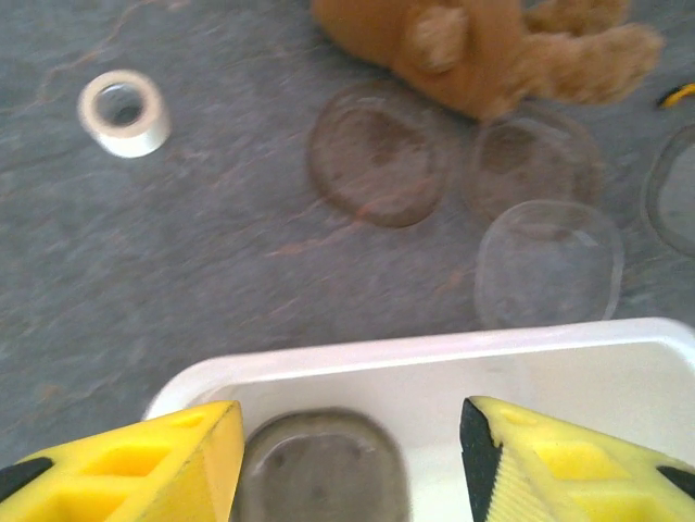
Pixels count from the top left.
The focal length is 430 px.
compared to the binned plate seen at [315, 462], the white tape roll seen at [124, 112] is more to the left in this shot.
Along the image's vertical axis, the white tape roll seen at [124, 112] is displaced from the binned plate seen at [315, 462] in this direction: up.
